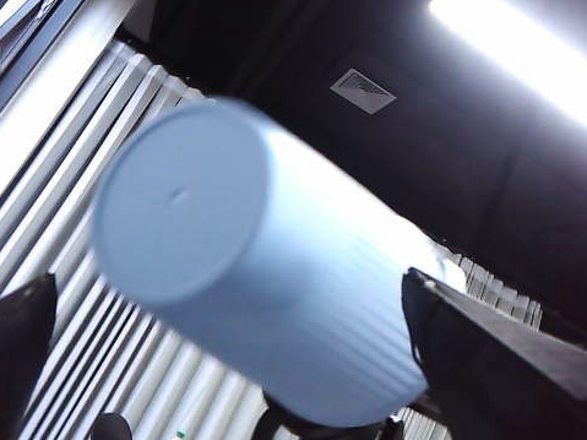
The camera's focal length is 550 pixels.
Next target the light blue cup at column 257, row 261: what gripper-frame move gets the fingertips there? A rough figure will do.
right 0.01 meters, up 0.00 meters, forward 0.01 meters
